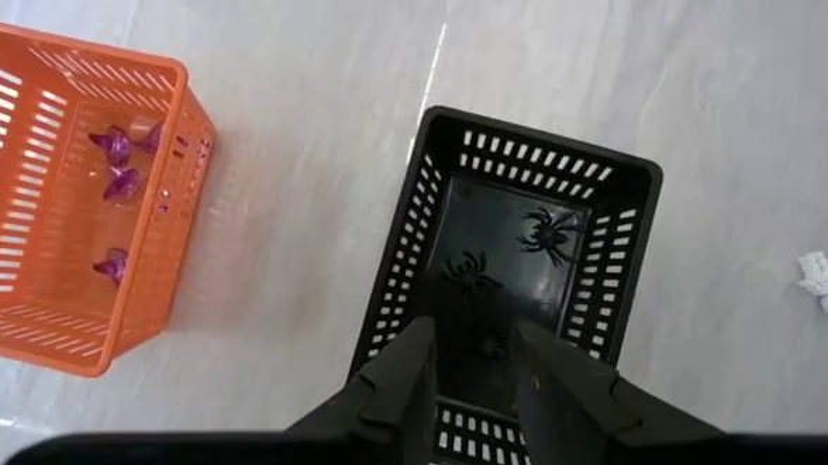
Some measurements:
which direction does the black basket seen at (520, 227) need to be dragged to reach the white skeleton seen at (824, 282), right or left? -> right
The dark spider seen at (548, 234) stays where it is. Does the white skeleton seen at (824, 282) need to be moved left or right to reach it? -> left
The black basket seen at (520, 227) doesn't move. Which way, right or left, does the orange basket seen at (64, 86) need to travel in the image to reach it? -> right
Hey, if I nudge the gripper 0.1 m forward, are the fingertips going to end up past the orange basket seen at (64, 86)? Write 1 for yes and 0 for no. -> 0
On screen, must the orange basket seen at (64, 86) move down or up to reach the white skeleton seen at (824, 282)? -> down
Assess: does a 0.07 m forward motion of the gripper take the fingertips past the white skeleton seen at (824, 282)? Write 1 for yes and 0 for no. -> 0
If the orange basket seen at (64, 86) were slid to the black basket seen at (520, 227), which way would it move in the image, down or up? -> down
